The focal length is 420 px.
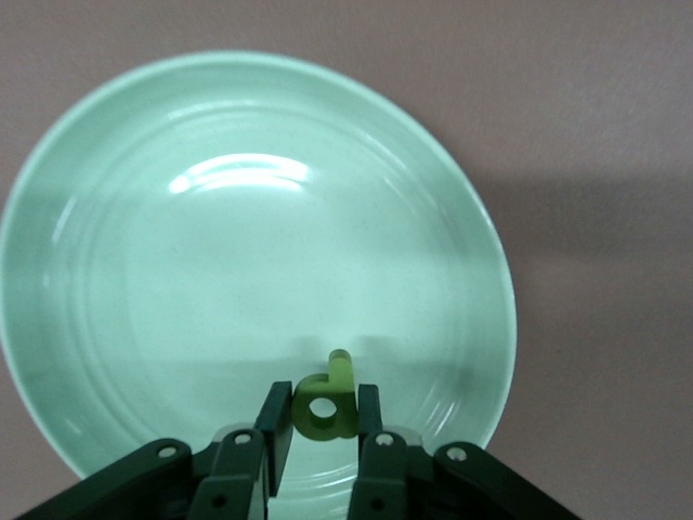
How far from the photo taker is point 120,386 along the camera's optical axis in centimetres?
19.1

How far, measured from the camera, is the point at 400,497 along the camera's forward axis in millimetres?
87

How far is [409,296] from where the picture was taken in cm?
17.0

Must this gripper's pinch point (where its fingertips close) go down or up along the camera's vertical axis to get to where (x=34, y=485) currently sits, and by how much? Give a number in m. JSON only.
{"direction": "down", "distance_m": 0.052}

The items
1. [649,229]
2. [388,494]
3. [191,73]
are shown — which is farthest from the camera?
[649,229]

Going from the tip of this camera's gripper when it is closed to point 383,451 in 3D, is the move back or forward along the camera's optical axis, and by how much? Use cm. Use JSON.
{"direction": "back", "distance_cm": 5.1}

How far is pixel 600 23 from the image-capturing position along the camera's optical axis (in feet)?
0.485

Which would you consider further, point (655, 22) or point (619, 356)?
point (619, 356)

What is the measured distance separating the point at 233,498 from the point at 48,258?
0.140 meters

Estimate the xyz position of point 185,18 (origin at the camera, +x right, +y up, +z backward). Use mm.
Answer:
(-63, 95, -160)

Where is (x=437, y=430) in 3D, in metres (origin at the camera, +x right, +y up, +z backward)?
(0.035, -0.067, -0.169)

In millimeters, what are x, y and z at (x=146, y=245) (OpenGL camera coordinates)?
(-86, 8, -177)

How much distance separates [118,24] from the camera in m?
0.163

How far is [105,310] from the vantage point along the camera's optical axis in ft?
0.604

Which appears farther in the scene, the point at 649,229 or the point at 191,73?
the point at 649,229

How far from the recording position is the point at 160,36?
16.2 centimetres

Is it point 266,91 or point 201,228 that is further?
point 201,228

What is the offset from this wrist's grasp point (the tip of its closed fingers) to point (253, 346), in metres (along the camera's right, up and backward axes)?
(-0.031, 0.027, -0.018)

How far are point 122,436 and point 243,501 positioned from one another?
0.138m

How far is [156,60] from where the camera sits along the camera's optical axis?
0.540 ft

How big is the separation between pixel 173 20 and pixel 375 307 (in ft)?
0.450

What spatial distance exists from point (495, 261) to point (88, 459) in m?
0.189

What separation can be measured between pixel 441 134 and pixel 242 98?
2.97 inches

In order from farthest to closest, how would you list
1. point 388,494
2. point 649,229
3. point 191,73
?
1. point 649,229
2. point 191,73
3. point 388,494

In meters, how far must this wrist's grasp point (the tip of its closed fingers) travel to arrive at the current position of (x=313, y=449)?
0.032

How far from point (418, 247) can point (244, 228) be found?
71 millimetres

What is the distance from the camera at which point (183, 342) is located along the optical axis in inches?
7.29
